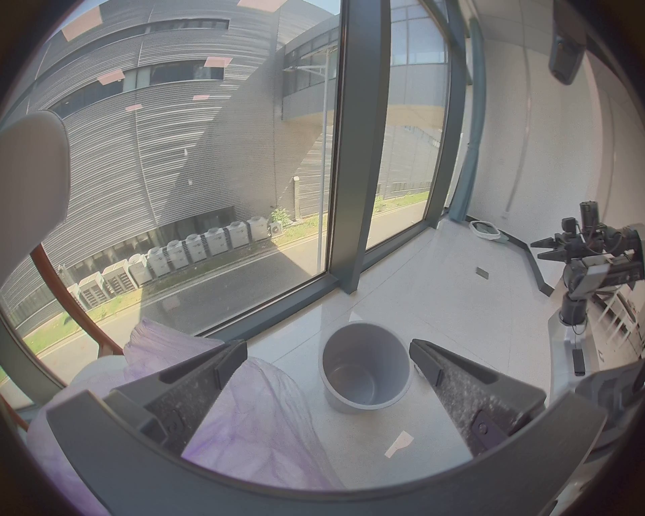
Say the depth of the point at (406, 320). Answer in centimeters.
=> Approx. 72 cm
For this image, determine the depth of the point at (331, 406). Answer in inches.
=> Approx. 17 in
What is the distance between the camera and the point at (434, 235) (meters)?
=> Approx. 1.50 m
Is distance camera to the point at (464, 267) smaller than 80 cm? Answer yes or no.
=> No
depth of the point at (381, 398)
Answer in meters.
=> Approx. 0.41 m
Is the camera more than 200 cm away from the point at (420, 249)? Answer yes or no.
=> No
